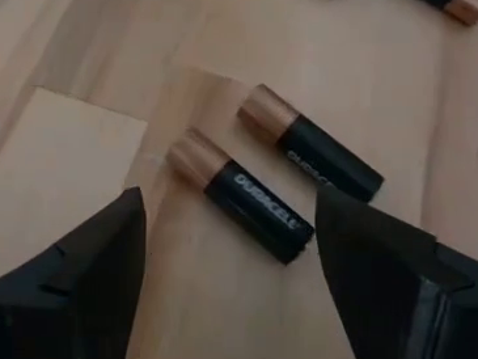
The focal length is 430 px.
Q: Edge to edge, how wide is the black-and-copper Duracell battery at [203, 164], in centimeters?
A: Looks like 1.3 cm.
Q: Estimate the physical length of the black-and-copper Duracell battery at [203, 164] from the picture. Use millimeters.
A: around 48 mm
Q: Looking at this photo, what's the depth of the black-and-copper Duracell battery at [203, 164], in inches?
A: I'd say 5.1 in.
